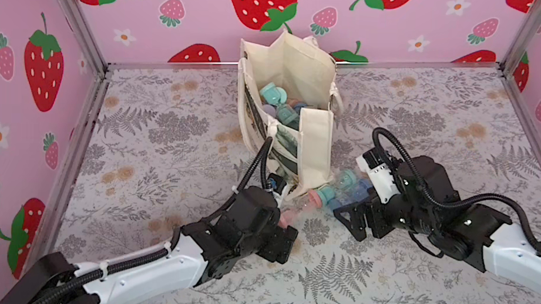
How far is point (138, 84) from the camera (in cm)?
120.3
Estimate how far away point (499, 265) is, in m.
0.554
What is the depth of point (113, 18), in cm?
113.5
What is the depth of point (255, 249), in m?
0.731
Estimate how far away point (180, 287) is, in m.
0.577
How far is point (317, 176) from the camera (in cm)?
98.7
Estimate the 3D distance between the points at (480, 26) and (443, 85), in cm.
18.9
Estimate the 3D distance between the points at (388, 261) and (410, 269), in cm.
4.5
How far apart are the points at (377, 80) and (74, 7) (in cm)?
82.2
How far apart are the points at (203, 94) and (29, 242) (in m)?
0.531
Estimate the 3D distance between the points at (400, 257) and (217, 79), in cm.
66.3
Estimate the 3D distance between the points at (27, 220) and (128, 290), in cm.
58.6
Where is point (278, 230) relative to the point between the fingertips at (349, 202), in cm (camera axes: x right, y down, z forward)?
-13.6, 3.7, -6.0
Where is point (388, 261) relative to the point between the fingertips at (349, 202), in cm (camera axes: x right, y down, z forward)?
9.0, 13.5, 6.2
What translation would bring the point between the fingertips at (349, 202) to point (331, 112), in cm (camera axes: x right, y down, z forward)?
-3.6, -17.3, -0.4
